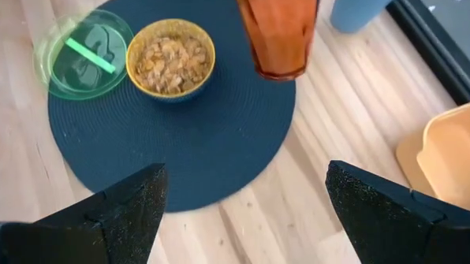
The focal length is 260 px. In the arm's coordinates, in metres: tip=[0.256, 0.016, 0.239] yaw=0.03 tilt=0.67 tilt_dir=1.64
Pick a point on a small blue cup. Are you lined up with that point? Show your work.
Small blue cup: at (363, 3)
Where the gripper would land, going straight down: (239, 193)
Error right in the image: about 0.173 m
Error up in the image: about 0.252 m
Image right, in the arm's axes = (cos(yaw), sin(yaw)) = (cos(0.03), sin(0.03)) = (1.000, 0.030)
Image up, in the arm's axes = (-sin(yaw), cos(yaw)) = (-0.030, 1.000)
Move = error right * image right + error up * image up = 0.173 * (1.000, 0.030) + 0.252 * (-0.030, 1.000) = (0.165, 0.257) m
New position = tip + move = (0.256, 0.016) + (0.165, 0.257) = (0.421, 0.273) m
Length of the move = sqrt(0.165^2 + 0.257^2) = 0.305 m
Lined up (within 0.02 m)? 0.305 >= 0.02, so no
